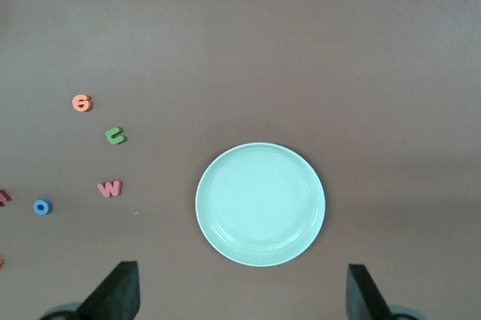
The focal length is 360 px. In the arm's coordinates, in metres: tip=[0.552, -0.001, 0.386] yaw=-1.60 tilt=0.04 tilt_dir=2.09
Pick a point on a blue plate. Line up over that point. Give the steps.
Blue plate: at (260, 194)
Where the gripper would land: (268, 148)
Gap right in the image: about -0.015 m
Gap up in the image: about -0.074 m
Image right, in the arm's axes = (cos(yaw), sin(yaw)) = (cos(-1.60), sin(-1.60)) = (-0.029, -1.000)
Image up, in the arm's axes = (-sin(yaw), cos(yaw)) = (1.000, -0.029)
Move = gap right * image right + gap up * image up = -0.015 * (-0.029, -1.000) + (-0.074) * (1.000, -0.029) = (-0.074, 0.017) m
New position = tip + move = (0.552, -0.001) + (-0.074, 0.017) = (0.478, 0.016) m
Length of the move = sqrt((-0.074)^2 + 0.017^2) = 0.076 m
Lined up already (within 0.02 m)? 0.076 >= 0.02, so no
